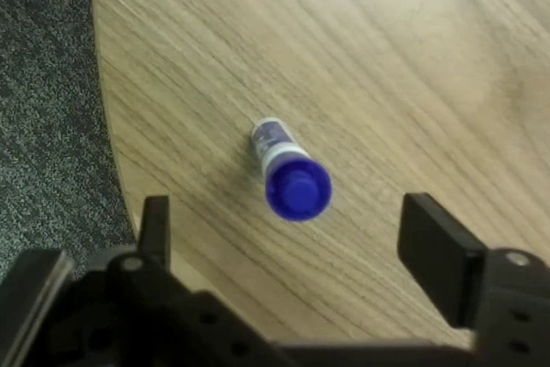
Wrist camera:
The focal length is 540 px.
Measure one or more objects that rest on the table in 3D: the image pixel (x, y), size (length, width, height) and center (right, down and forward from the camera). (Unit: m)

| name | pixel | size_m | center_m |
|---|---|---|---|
| blue capped marker | [298, 188] | [0.030, 0.021, 0.080] | [0.003, -0.010, 0.224] |

